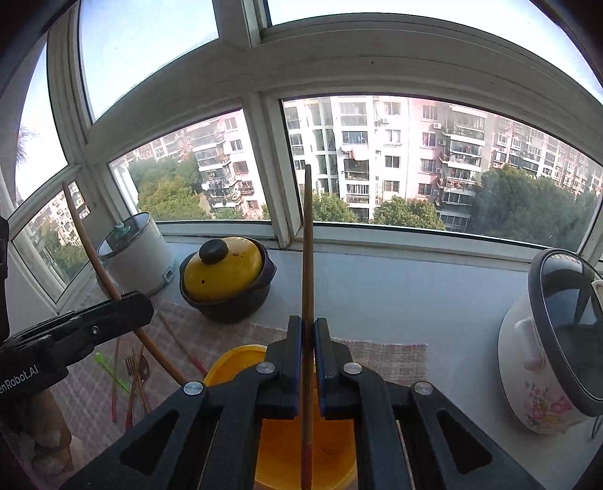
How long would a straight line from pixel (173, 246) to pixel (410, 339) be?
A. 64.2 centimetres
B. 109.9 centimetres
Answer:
A.
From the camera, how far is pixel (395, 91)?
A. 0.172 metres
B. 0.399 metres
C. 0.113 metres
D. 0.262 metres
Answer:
D.
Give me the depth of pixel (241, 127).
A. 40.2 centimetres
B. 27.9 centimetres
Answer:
A.
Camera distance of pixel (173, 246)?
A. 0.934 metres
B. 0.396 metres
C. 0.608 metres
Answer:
C.
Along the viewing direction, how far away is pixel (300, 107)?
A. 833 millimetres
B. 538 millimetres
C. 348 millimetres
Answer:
C.
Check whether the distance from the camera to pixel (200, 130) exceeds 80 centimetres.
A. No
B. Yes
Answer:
A.
